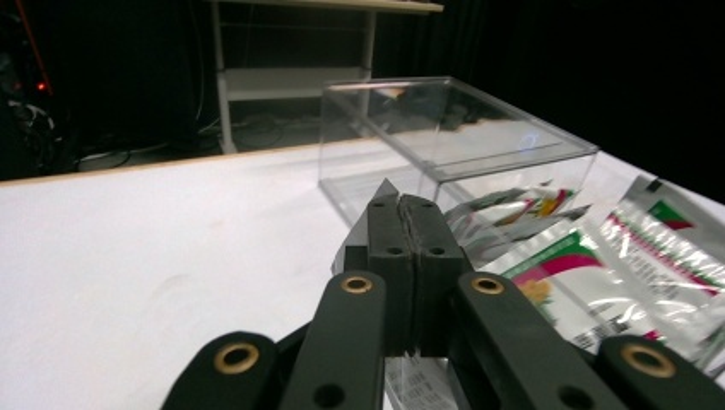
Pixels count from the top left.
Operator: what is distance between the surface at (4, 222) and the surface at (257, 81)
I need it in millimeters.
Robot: 1513 millimeters
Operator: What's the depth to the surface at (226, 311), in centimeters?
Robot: 25.8 centimeters
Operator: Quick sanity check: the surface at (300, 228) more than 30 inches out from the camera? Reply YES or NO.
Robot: NO
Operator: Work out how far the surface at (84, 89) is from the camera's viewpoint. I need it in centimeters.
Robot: 148.4 centimeters
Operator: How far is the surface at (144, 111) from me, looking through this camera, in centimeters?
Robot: 149.9 centimeters
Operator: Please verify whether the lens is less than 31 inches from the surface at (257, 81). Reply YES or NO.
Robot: NO
